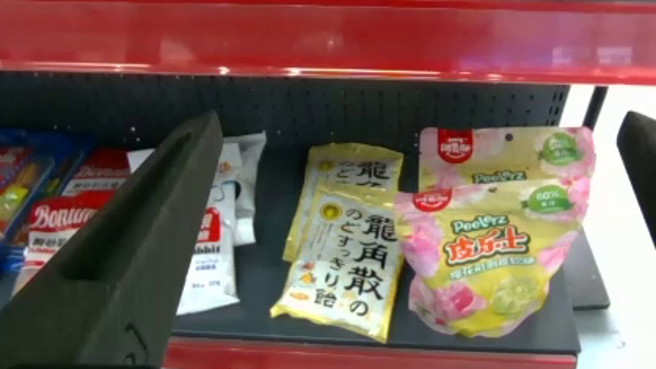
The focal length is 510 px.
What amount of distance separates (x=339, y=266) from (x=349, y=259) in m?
0.014

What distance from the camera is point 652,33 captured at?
0.748 feet

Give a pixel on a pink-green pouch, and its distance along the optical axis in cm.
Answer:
(490, 250), 49.7 cm

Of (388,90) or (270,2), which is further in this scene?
(388,90)

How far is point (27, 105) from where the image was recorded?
79.1 centimetres

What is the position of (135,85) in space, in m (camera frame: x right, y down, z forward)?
(-0.267, -0.139, 0.741)

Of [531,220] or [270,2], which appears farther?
[531,220]

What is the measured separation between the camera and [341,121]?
0.748 m

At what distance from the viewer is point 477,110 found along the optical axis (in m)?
0.713

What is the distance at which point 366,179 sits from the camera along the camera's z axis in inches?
27.71

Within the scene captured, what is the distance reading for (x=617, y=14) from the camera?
22.6 centimetres

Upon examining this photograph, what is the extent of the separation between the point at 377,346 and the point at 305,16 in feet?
1.411

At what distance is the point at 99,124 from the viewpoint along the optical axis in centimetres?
80.1

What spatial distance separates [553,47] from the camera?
23.7 cm

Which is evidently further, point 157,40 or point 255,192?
point 255,192

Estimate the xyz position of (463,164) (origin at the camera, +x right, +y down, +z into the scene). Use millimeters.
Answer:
(132, -20, 491)

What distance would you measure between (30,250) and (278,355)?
32.9cm

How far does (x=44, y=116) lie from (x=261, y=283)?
0.434m
